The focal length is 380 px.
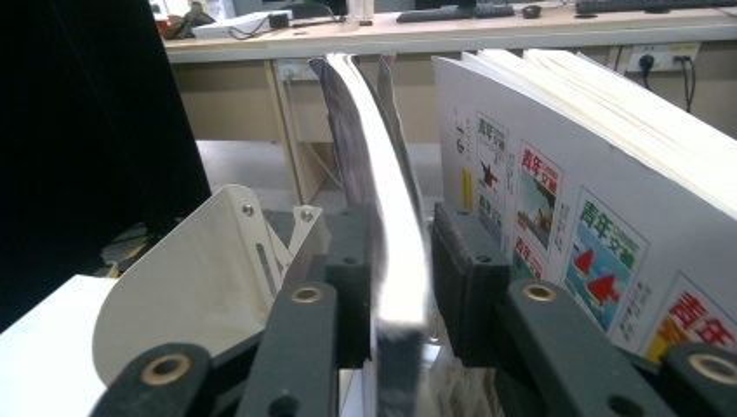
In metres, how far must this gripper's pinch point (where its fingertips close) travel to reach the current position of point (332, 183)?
1.823

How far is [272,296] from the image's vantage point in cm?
33.6

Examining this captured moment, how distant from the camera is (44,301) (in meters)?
0.442

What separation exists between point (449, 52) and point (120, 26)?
1.014 meters

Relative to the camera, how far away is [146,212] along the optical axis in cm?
143.4

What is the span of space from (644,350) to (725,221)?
36 mm

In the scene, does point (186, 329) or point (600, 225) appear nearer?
point (600, 225)

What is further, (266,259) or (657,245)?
(266,259)

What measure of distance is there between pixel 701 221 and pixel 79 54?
146.6 cm

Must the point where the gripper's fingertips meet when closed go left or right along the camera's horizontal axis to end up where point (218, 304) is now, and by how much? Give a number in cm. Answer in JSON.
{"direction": "left", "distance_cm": 12.2}

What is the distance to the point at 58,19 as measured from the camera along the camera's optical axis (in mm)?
1050

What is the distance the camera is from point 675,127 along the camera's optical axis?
9.1cm

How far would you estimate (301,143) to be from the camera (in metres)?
1.632

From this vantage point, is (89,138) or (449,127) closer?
(449,127)

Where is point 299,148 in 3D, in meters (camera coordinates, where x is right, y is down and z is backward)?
(-0.298, -0.266, -1.647)

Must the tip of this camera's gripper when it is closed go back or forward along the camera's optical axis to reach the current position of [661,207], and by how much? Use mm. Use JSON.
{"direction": "back", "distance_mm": 40}

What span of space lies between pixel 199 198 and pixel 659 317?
5.069 ft

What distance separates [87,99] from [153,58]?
0.842 feet

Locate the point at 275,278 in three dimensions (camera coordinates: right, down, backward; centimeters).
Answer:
(-7.9, 5.9, -32.1)

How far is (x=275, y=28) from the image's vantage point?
1.611m

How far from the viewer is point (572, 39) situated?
115.8 centimetres

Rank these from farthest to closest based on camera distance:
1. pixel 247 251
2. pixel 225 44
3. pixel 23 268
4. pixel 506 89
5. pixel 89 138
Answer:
pixel 225 44
pixel 89 138
pixel 23 268
pixel 247 251
pixel 506 89

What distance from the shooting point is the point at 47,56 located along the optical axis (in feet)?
3.647

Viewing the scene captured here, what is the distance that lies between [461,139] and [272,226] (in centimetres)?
17.5

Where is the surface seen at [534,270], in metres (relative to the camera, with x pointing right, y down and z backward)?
(0.059, 0.022, -0.134)

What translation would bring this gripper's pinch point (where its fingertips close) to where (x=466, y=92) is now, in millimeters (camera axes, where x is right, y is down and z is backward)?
(32, -55, -43)

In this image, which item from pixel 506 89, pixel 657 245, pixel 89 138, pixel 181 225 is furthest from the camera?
pixel 89 138
